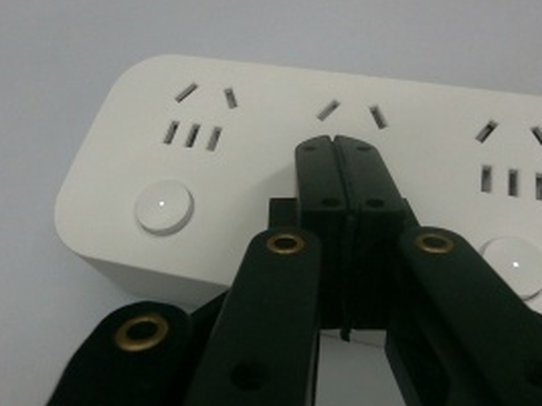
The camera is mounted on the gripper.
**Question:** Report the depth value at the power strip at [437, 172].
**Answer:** 10.6 centimeters

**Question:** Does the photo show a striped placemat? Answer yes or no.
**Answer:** no

